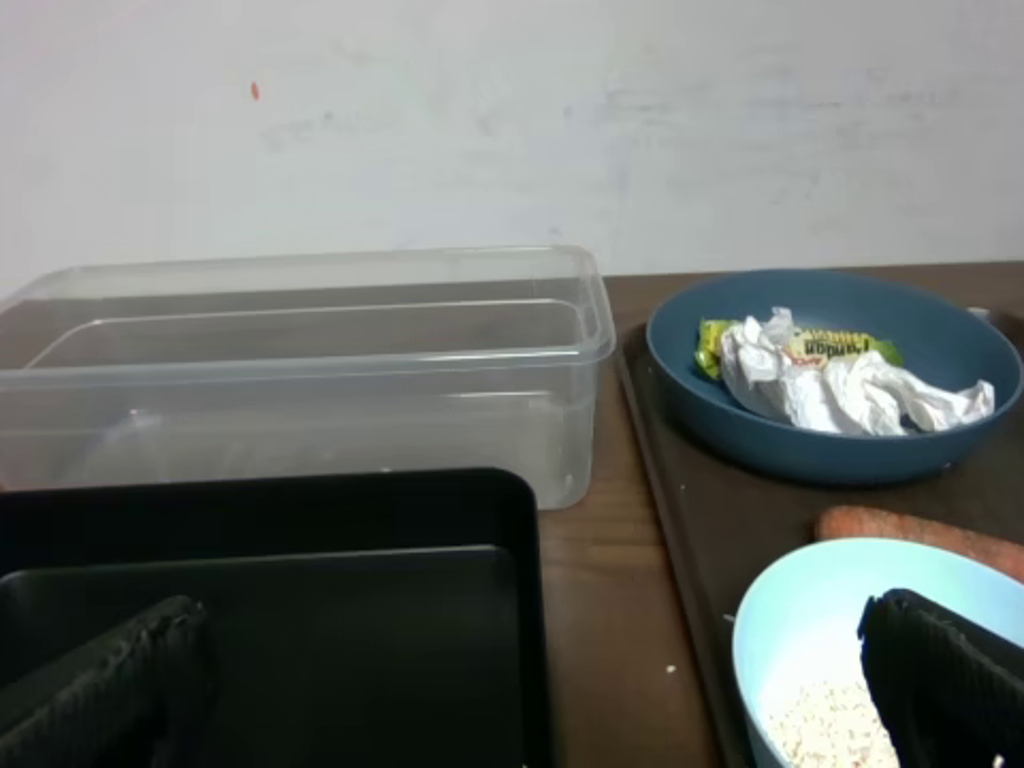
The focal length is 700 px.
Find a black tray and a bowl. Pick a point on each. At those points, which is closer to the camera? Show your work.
Black tray: at (361, 577), depth: about 32.1 cm
Bowl: at (958, 350), depth: about 41.2 cm
Compare the depths: 32.1 < 41.2
Closer to the camera: black tray
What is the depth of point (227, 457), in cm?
32.7
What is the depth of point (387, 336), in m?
0.43
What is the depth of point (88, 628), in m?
0.30
